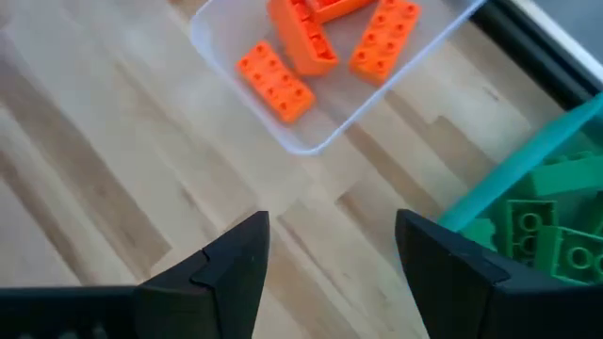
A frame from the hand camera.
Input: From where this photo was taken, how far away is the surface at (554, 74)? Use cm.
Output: About 22.8 cm.
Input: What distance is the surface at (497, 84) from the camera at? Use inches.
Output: About 9.6 in.
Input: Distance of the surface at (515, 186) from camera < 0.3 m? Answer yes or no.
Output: Yes.
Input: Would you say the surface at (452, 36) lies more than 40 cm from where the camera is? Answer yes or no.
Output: No.
